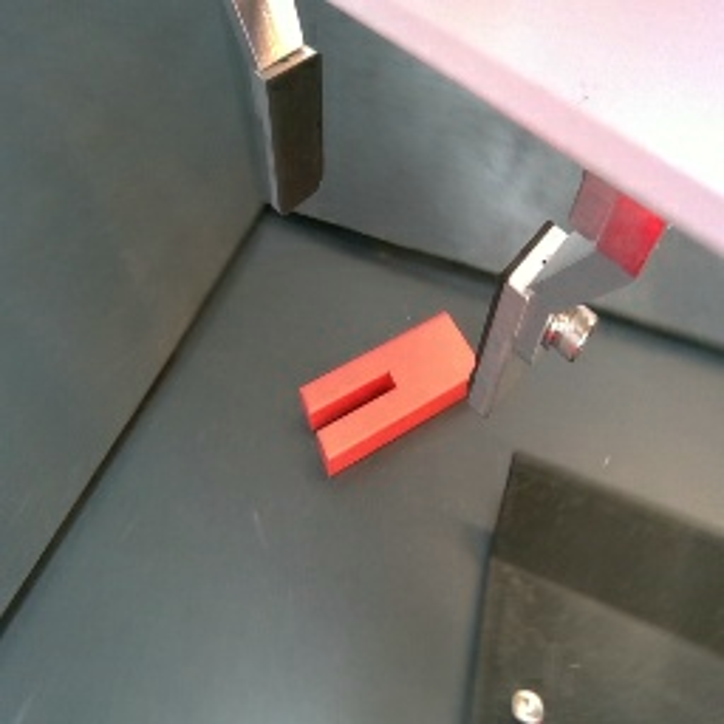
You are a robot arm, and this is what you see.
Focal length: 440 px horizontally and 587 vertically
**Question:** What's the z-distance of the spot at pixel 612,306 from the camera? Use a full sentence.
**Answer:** The distance from the camera to the spot at pixel 612,306 is 287 mm.

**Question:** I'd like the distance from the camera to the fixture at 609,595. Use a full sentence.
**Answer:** From where the picture was taken, the fixture at 609,595 is about 203 mm away.

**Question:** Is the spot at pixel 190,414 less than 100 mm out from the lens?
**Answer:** No

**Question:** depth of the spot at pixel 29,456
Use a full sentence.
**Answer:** The estimated depth of the spot at pixel 29,456 from the camera is 218 mm.

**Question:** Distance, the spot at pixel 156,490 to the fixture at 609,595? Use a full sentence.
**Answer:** From the spot at pixel 156,490 to the fixture at 609,595 it is 231 mm.

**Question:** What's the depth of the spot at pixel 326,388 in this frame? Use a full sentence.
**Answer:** The picture puts the spot at pixel 326,388 at a depth of 254 mm.

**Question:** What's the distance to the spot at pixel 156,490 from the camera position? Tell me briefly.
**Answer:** The depth of the spot at pixel 156,490 is 241 mm.

